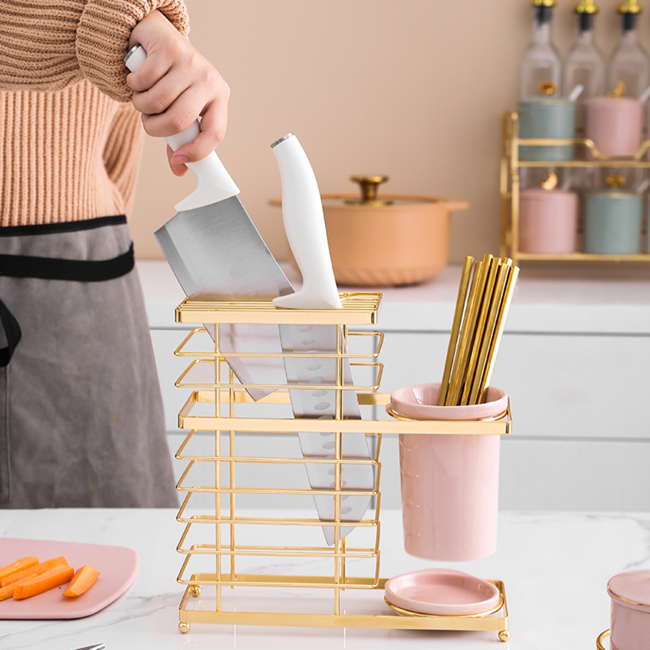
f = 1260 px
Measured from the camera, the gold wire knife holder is 1027 millimeters away.
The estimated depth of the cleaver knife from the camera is 989 millimeters.
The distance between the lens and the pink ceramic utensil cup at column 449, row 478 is 969 millimeters.
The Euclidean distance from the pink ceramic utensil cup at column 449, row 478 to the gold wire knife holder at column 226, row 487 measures 186 millimeters.
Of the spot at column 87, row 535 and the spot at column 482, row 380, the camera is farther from the spot at column 87, row 535.
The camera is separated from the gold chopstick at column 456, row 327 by 1004 millimeters.
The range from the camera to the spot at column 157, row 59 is 1055 millimeters.
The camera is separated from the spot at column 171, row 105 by 1052 millimeters.
